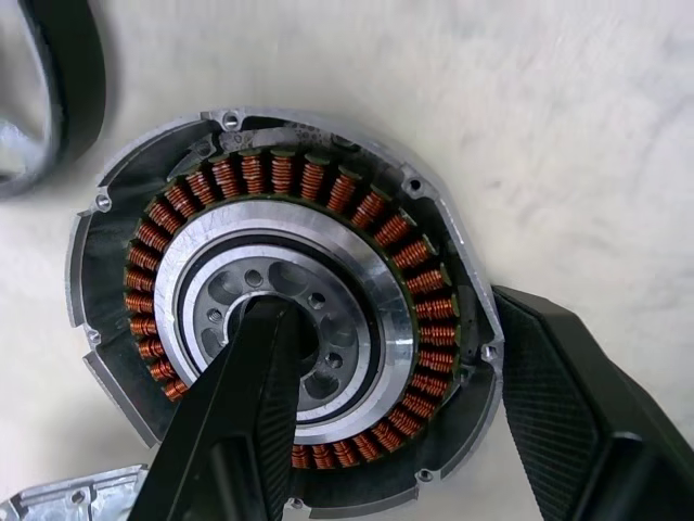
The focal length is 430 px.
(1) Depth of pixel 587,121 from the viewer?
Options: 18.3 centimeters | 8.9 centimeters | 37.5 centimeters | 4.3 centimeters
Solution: 8.9 centimeters
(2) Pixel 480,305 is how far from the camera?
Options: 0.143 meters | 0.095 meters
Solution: 0.095 meters
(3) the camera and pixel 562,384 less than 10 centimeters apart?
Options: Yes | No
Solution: Yes
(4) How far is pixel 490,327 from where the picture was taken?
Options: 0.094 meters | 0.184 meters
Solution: 0.094 meters
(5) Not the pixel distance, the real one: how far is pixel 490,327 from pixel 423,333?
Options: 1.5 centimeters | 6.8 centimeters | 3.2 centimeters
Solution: 1.5 centimeters
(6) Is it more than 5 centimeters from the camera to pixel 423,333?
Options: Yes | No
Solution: Yes
